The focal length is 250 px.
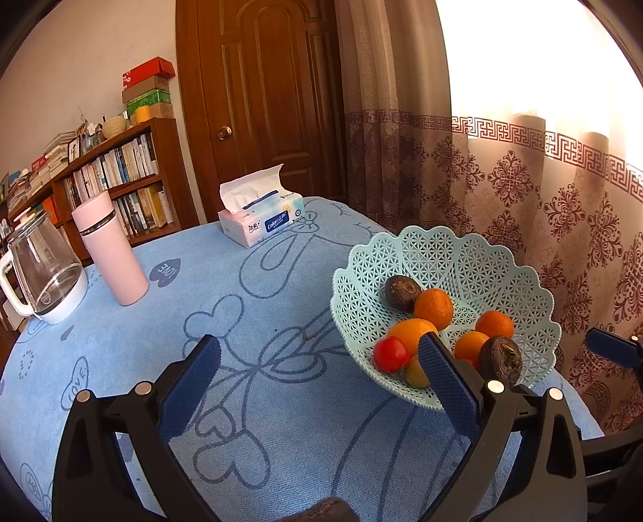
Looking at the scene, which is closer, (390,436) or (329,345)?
(390,436)

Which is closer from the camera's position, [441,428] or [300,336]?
[441,428]

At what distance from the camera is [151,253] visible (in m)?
0.395

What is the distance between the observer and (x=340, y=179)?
48.94 inches

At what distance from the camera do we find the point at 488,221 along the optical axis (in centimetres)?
52.4

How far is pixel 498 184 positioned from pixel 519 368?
0.537 m

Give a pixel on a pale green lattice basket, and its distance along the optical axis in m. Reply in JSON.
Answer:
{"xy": [474, 261], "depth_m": 0.244}

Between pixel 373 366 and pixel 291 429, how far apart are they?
0.077 metres

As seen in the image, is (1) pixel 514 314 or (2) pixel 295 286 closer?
(1) pixel 514 314

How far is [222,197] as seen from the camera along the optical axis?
359 millimetres

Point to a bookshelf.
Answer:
[112,181]

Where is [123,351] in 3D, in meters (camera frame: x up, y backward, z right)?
(-0.103, -0.210, -0.229)

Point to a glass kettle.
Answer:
(40,273)

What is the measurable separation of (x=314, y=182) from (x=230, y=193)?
0.934 meters

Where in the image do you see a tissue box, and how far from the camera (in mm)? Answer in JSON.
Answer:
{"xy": [261, 217], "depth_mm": 372}

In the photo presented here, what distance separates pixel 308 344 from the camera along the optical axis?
220 millimetres

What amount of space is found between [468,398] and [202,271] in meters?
0.346

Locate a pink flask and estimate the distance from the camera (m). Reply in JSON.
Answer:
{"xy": [110, 253], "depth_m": 0.242}

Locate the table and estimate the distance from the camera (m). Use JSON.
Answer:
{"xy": [281, 422], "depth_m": 0.157}

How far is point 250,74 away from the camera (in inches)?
35.19

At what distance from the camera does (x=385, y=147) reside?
775mm

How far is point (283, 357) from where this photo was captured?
0.209 m

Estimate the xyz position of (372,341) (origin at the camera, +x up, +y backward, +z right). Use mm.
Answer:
(-65, -198, 45)
